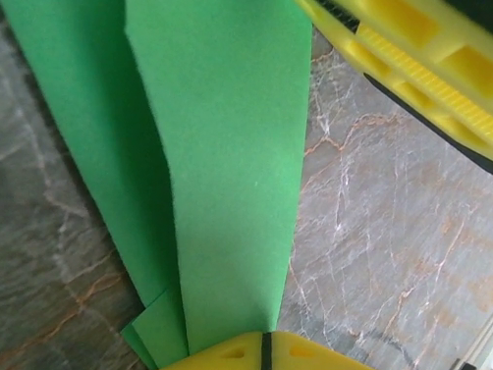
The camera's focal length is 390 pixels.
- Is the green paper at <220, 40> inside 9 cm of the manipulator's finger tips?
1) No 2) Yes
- 2
